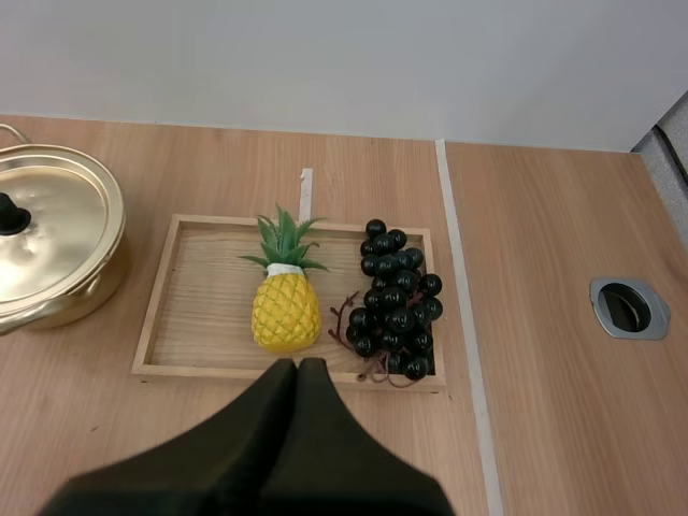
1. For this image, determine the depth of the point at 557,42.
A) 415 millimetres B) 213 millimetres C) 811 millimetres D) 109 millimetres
A
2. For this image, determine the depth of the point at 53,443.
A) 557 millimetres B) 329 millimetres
B
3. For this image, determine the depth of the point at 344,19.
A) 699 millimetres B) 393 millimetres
B
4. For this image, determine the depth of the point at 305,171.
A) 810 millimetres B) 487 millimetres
B
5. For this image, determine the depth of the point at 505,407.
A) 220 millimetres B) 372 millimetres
B
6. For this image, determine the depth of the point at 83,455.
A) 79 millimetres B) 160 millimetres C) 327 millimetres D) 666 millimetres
C
